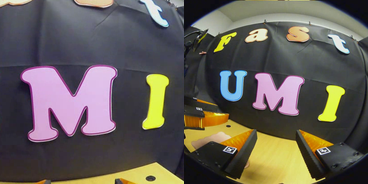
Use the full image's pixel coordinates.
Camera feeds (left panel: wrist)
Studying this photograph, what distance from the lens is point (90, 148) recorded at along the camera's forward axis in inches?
23.18

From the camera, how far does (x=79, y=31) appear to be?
557 millimetres

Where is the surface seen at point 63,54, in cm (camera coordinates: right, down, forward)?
(-10.9, -17.2, 54.1)

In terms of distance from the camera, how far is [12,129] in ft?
1.595

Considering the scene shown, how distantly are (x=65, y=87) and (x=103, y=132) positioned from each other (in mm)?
270

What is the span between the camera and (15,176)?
0.493 m

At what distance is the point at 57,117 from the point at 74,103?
0.300ft

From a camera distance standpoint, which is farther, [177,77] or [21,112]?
[177,77]

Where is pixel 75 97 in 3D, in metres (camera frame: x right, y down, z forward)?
(-0.062, 0.024, 0.540)

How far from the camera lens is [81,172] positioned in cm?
58.1

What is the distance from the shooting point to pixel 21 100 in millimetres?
494

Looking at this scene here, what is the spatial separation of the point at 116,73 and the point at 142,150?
0.468 meters

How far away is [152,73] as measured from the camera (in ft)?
2.168

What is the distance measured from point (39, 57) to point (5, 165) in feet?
1.810

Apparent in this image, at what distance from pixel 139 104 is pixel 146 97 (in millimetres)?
52

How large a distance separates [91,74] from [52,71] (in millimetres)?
151

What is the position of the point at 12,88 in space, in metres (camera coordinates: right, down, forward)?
(-0.293, -0.026, 0.480)

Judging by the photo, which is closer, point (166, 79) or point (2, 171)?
point (2, 171)

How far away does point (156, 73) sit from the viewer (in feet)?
2.197

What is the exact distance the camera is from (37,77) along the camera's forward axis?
498mm
